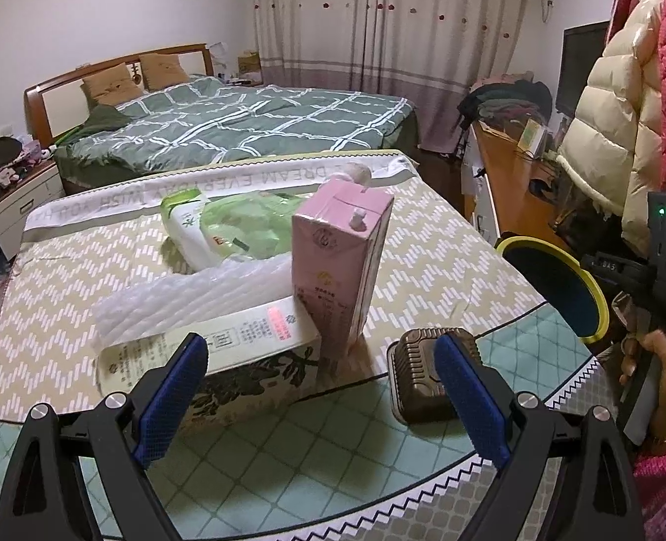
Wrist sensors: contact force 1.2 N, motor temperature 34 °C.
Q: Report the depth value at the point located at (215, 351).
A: About 13.4cm.
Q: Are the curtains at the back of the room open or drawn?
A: The curtains are drawn closed.
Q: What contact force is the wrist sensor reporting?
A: The contact force is 1.2 N.
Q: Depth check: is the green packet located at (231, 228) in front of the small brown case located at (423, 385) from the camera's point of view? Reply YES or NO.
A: NO.
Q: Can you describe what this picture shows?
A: A gripper with two blue-padded fingers faces a cloth-covered surface holding a pink carton, a printed box, some plastic packaging and a brown ridged object, with a bed and curtains behind.
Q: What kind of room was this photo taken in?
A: It was taken in a bedroom.
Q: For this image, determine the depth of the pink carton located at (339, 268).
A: About 14.3cm.
